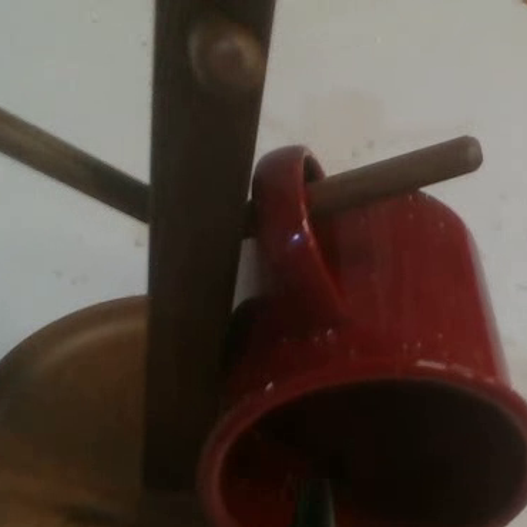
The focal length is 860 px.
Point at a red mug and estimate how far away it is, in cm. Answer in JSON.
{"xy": [426, 428], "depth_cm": 30.5}
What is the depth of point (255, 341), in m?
0.23
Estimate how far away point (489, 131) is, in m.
0.51
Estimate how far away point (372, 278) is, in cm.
23.8
